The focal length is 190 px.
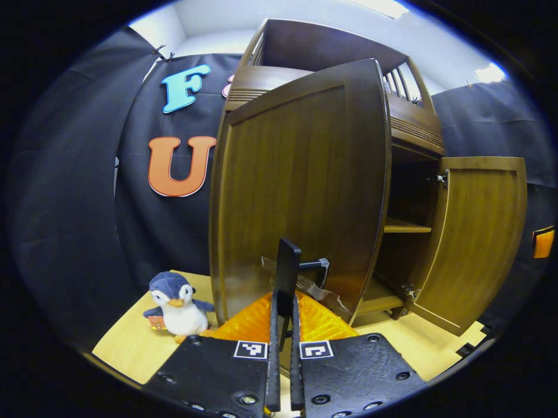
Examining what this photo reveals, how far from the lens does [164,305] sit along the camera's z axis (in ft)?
0.979

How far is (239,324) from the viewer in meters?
0.085

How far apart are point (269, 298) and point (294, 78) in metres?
0.410

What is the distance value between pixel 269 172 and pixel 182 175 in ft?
2.068

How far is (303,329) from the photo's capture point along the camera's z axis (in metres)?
0.079

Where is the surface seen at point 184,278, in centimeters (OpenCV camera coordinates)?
(-21.4, 17.7, 35.3)

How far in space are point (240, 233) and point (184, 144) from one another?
0.646 meters

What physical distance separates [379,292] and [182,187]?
871 mm

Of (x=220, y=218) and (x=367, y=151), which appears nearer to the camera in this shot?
(x=367, y=151)

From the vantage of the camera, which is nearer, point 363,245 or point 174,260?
point 363,245

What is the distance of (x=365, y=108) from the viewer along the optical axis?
0.394ft

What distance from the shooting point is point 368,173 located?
0.416 feet

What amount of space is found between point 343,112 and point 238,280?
0.300 meters

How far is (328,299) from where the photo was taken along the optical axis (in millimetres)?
150

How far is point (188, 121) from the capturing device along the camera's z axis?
667 mm

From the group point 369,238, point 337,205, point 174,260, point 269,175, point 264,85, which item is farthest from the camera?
point 174,260

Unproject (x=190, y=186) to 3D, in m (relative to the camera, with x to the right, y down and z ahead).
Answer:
(-0.367, -0.106, 0.703)

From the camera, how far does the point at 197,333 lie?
33.8cm

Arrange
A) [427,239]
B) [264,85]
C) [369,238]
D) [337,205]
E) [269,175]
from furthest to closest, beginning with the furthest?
[427,239], [264,85], [269,175], [337,205], [369,238]

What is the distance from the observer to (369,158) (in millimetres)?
125

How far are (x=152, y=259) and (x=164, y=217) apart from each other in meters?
0.255

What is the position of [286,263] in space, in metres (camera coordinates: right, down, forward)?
(0.005, 0.041, 0.117)
